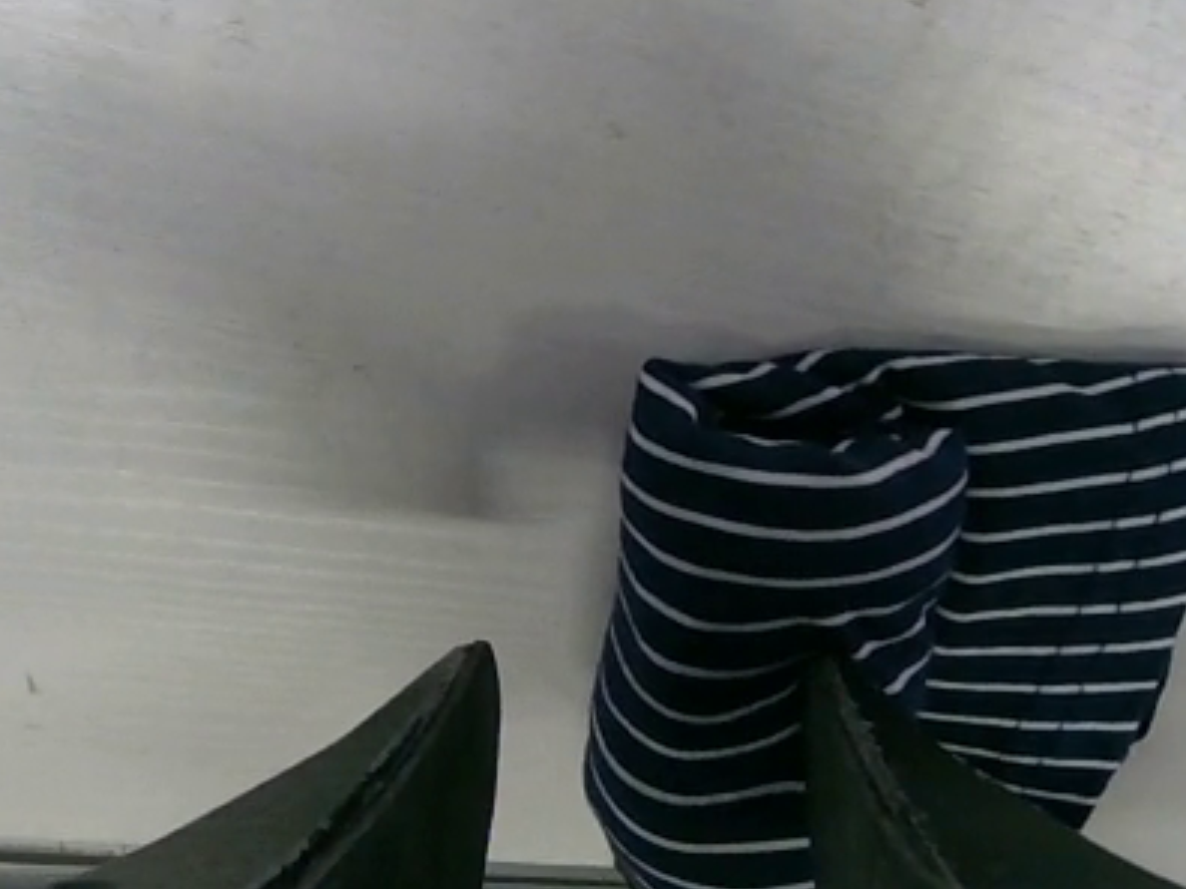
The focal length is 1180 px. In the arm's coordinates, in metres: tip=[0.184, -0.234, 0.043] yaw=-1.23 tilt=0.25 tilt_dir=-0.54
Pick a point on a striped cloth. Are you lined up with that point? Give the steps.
Striped cloth: at (977, 525)
Spot straight below the gripper: (649, 639)
Error right in the image ≈ 0.048 m
Error up in the image ≈ 0.002 m
Image right, in the arm's axes = (cos(yaw), sin(yaw)) = (cos(-1.23), sin(-1.23)) = (0.334, -0.942)
Image up, in the arm's axes = (-sin(yaw), cos(yaw)) = (0.942, 0.334)
Move = error right · image right + error up · image up = 0.048 · (0.334, -0.942) + 0.002 · (0.942, 0.334) = (0.018, -0.045) m
New position = tip + move = (0.184, -0.234) + (0.018, -0.045) = (0.202, -0.279) m
Length of the move = √(0.018² + (-0.045)²) = 0.048 m
Lined up (within 0.02 m)? 0.048 ≥ 0.02, so no
